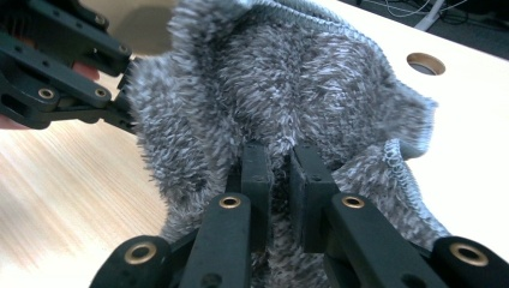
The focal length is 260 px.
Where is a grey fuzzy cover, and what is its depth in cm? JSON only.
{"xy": [270, 76], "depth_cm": 11.1}
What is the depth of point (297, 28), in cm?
12.3
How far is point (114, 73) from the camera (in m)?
0.164
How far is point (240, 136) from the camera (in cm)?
10.6
